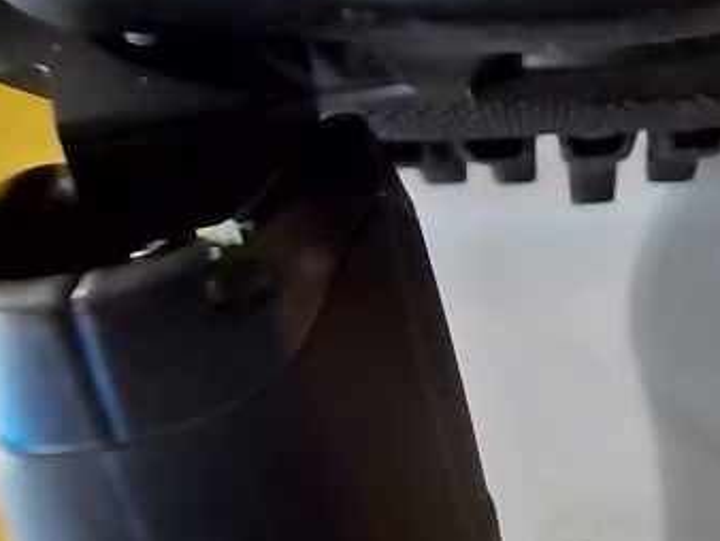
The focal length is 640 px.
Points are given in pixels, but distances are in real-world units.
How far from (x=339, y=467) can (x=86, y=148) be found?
0.147ft

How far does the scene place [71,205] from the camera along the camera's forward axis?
0.256 ft

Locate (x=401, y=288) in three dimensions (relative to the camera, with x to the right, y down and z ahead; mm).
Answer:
(5, 2, 79)

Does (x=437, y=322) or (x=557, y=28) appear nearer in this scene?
(x=557, y=28)

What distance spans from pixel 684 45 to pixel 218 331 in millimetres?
55

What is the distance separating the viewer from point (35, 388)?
6.9cm

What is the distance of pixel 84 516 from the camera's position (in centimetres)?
7.3

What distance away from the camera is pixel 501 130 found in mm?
86

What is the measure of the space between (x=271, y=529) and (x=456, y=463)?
0.088ft

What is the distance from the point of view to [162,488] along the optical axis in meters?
0.069

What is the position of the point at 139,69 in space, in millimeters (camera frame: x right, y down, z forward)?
(-24, -22, 75)

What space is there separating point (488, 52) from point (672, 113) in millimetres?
32

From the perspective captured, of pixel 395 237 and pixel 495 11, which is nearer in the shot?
pixel 495 11

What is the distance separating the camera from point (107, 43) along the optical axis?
0.075 meters

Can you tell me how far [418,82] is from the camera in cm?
7.0

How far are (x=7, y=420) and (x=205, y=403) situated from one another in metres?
0.020

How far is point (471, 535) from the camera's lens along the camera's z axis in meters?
0.088

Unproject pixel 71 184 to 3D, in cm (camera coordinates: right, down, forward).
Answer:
(-3.1, -1.0, 7.9)

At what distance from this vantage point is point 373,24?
0.058 metres

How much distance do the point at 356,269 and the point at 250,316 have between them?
14 millimetres
